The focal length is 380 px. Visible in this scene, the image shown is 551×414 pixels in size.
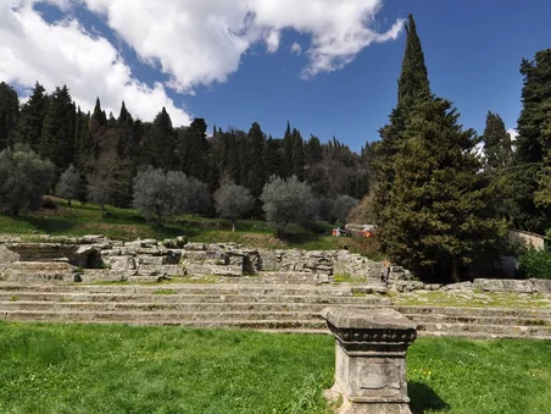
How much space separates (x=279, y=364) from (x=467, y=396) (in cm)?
253

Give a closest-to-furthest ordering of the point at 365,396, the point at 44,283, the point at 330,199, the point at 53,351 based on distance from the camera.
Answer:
the point at 365,396 → the point at 53,351 → the point at 44,283 → the point at 330,199

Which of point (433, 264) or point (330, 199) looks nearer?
point (433, 264)

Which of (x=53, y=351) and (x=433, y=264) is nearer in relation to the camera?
(x=53, y=351)

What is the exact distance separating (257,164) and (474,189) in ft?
117

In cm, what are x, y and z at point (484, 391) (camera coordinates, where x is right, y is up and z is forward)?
(272, -240, 496)

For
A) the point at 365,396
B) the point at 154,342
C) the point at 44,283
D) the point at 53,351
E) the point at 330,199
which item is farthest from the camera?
the point at 330,199

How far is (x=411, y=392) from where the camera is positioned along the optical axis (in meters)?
4.78

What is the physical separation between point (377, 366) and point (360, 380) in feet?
0.77

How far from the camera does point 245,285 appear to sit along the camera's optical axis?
11.6m

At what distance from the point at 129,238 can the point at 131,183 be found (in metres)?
17.7

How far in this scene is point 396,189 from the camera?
20721 millimetres

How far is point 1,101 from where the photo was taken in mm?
64089

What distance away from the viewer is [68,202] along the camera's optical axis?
131 ft

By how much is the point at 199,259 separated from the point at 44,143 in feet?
128

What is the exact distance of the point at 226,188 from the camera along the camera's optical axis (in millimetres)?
44852

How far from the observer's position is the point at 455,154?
19.6 metres

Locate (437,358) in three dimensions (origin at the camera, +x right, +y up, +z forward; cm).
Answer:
(276, -259, 651)

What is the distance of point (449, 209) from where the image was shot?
18467mm

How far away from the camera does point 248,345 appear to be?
698 centimetres

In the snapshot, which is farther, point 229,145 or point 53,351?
point 229,145

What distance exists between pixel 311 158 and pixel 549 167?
5855 centimetres

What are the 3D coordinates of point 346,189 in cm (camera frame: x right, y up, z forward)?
(1270, 303, 6760)
